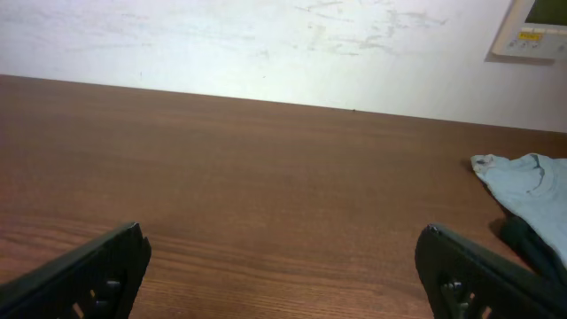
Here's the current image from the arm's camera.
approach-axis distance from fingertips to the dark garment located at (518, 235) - 7.6 inches.
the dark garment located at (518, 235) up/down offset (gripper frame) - Down 5.8 inches.
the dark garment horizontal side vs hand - Right.
